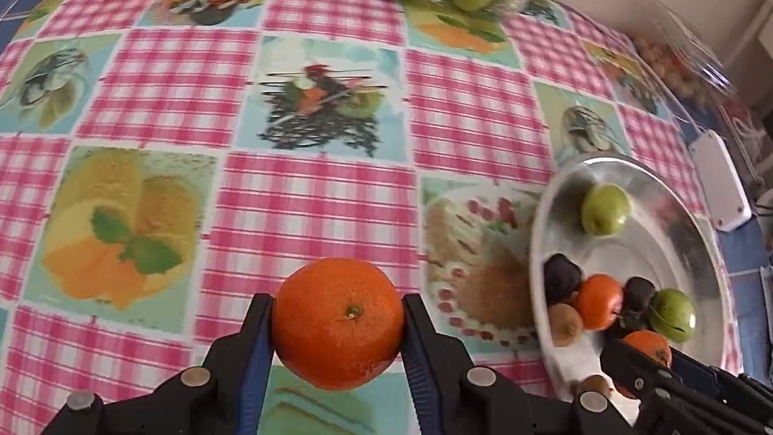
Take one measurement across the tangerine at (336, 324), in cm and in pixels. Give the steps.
Actual size ≈ 3.5 cm
Edges: (271, 324), (403, 324)
Apparent size = 403 − 271 = 132 px
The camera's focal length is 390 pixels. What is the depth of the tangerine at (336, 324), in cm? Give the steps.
Distance from the camera = focal length × actual size / apparent size = 390 × 3.5 / 132 = 10.3 cm
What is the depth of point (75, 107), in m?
0.249
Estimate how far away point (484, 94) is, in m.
0.298
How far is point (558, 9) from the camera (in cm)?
40.8
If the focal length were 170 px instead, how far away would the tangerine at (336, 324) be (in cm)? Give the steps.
Distance from the camera = focal length × actual size / apparent size = 170 × 3.5 / 132 = 4.5 cm
